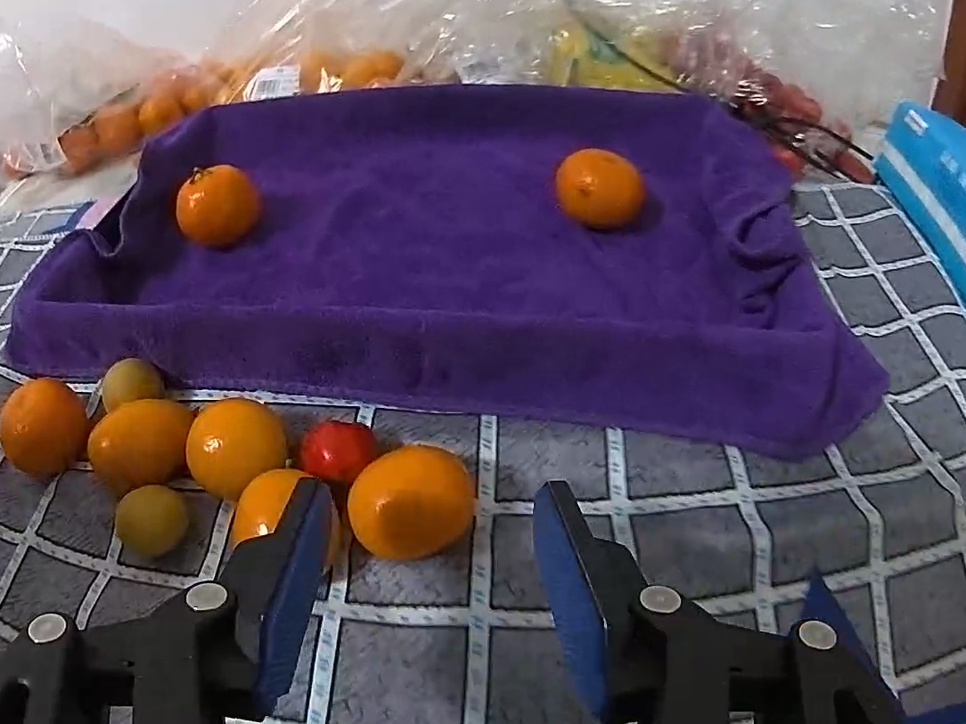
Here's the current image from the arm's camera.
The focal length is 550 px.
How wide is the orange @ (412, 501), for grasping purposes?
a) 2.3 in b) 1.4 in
b)
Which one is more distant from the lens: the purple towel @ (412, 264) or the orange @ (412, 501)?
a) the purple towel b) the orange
a)
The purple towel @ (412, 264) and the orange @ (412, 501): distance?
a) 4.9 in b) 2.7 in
a)
